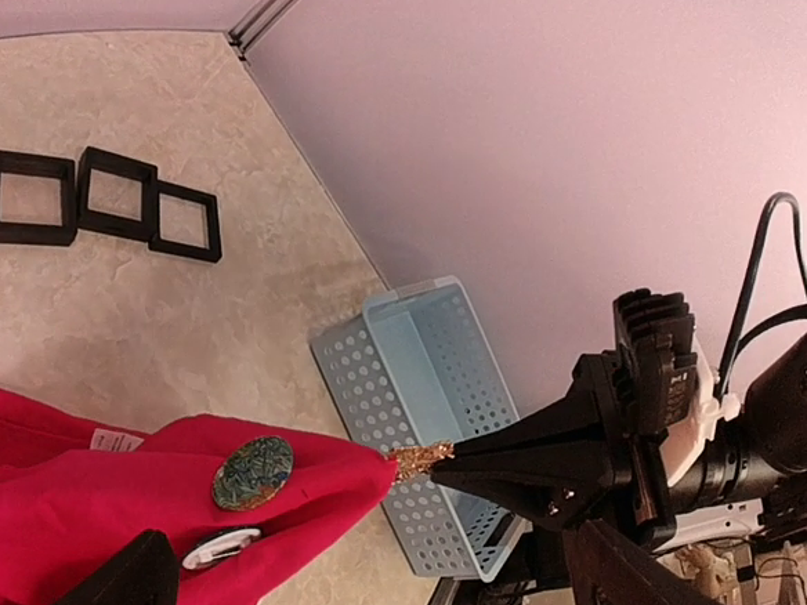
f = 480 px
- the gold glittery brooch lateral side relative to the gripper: right
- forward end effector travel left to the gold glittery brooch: 96 millimeters
